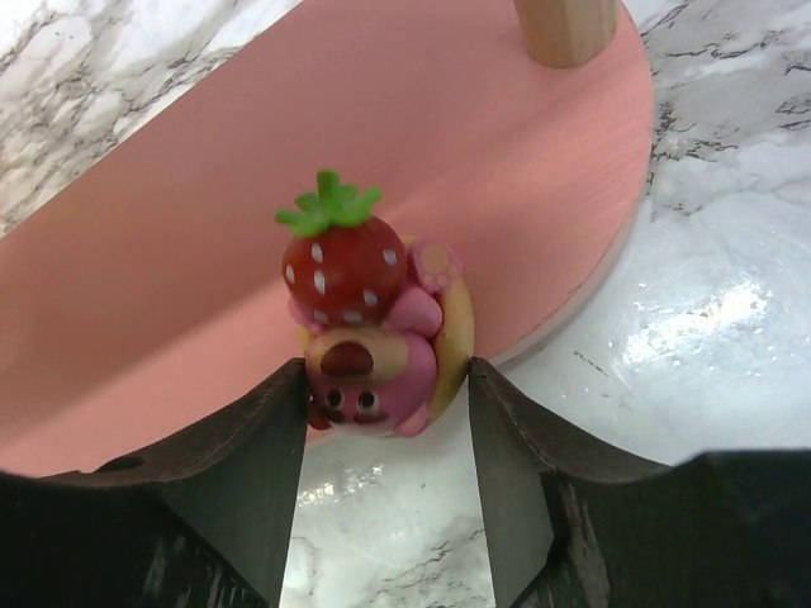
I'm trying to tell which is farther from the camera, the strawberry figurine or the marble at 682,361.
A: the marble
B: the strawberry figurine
A
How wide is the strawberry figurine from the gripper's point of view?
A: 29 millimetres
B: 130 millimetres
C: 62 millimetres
A
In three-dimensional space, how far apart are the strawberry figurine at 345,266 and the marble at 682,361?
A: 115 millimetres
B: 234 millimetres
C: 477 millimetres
A
